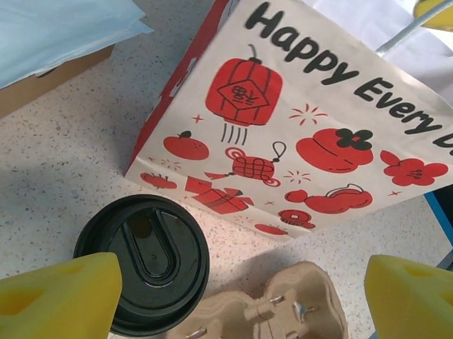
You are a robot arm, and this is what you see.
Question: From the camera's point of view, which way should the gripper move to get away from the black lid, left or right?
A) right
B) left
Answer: A)

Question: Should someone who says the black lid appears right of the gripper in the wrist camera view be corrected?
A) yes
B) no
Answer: A)

